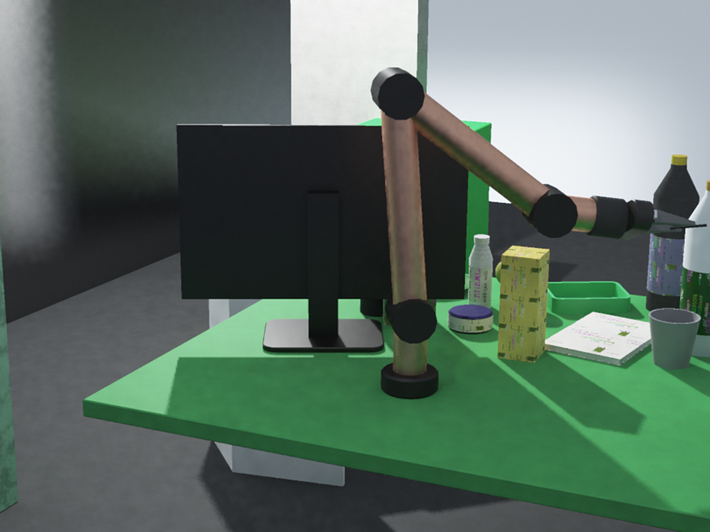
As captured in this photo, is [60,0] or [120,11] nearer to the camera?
[60,0]

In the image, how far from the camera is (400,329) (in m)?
2.069

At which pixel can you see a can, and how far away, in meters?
[470,319], 2.409 meters

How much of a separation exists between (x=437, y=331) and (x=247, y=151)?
498 mm

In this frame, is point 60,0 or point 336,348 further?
point 60,0

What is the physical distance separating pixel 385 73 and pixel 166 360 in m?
0.658

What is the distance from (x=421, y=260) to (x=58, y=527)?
1811mm

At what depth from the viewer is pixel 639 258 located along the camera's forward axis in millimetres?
6172

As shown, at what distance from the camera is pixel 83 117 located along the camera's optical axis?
17.803 feet

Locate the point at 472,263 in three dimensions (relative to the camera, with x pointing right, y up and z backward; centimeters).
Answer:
(23.3, 0.5, -255.2)

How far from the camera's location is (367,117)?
5.464m

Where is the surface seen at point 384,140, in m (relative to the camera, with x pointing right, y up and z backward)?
(0.046, 0.197, -2.015)

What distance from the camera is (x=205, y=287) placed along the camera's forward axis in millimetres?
2361

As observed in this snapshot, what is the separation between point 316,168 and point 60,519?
1656 millimetres

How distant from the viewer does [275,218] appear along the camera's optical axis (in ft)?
7.641

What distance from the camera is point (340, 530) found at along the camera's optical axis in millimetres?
3459

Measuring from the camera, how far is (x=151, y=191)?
5.948m

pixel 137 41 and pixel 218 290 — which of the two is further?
pixel 137 41
